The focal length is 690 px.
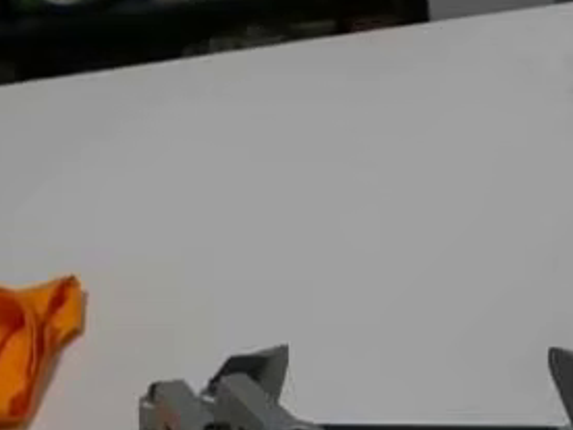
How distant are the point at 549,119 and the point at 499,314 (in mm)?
183

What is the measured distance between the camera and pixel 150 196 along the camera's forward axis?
1.798ft

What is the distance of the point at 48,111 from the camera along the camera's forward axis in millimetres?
733

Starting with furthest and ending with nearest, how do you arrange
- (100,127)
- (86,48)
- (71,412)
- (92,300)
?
(86,48) > (100,127) > (92,300) > (71,412)

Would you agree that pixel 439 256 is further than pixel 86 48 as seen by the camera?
No

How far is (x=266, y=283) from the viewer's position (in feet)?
1.411

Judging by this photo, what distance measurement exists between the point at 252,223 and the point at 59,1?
1.723 meters

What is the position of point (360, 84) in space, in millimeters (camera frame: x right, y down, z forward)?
(64, -112, 588)

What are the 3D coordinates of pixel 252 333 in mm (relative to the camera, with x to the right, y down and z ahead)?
(-18, 67, 401)

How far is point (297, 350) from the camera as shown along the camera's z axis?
38.0 centimetres

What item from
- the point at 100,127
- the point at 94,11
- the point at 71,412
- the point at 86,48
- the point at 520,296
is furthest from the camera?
the point at 86,48

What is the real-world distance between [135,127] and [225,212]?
189mm

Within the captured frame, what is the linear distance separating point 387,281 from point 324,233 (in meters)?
0.066

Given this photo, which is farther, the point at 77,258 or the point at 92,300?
the point at 77,258

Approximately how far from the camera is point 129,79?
2.400 ft

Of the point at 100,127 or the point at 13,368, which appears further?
the point at 100,127

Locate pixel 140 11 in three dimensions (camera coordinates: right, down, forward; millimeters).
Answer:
(-388, -550, 1924)

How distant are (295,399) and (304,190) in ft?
0.584

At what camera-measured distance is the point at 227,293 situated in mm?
435

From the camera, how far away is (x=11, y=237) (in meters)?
0.563

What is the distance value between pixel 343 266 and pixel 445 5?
1.313 metres

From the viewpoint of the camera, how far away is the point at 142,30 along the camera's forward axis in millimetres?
2228

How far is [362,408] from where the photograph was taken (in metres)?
0.337
